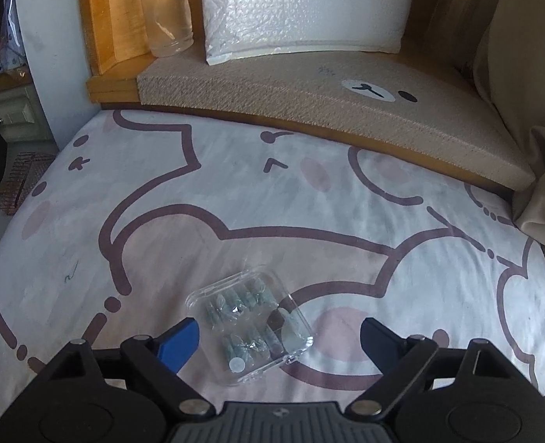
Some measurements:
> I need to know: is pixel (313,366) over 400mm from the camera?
Nope.
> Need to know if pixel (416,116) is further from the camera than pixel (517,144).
Nope.
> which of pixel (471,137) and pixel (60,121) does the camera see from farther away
pixel (60,121)
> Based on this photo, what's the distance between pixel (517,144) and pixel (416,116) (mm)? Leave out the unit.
260
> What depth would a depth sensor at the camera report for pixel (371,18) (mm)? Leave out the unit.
375
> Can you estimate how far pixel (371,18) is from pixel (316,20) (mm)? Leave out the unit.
119
